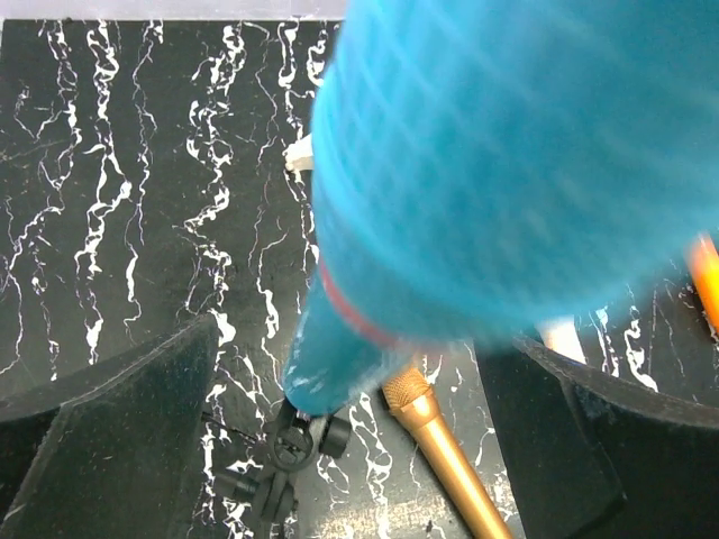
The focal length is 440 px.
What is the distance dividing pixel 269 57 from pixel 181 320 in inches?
14.02

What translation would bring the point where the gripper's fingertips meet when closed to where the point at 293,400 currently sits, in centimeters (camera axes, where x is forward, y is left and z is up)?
(3.7, 2.2, -3.6)

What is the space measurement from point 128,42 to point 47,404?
0.615 meters

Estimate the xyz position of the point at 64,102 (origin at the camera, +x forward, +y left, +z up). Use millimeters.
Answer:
(512, 338, 201)

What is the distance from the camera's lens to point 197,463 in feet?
1.374

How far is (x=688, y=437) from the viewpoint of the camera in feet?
0.188

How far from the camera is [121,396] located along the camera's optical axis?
0.286 feet

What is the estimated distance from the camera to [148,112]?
523 mm

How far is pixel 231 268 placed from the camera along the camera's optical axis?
18.91 inches

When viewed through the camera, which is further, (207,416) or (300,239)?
(300,239)

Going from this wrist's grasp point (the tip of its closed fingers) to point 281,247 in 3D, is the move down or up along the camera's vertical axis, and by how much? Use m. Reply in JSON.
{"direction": "up", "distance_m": 0.047}

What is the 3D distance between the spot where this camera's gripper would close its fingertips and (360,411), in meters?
0.329

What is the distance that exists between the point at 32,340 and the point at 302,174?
331 mm

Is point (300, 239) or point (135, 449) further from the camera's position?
point (300, 239)

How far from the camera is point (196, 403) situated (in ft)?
0.428

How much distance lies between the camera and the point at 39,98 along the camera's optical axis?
510 millimetres

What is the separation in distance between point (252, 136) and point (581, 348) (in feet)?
1.521

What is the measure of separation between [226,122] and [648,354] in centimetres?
57.7

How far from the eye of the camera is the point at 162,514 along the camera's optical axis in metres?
0.108

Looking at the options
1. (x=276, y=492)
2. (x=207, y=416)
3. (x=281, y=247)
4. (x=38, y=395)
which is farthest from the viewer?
(x=281, y=247)

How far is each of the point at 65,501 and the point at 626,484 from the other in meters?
0.091

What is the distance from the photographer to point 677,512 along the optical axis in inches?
2.47

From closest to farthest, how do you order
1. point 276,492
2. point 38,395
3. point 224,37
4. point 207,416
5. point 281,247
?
point 38,395, point 276,492, point 207,416, point 281,247, point 224,37

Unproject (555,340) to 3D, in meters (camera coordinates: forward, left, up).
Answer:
(0.472, -0.220, -0.073)

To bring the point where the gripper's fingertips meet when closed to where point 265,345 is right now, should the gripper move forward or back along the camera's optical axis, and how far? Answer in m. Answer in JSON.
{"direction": "forward", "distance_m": 0.311}

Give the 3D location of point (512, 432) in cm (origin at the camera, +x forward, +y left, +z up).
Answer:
(11.7, -4.3, -4.3)

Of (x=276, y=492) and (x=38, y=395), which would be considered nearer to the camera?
(x=38, y=395)
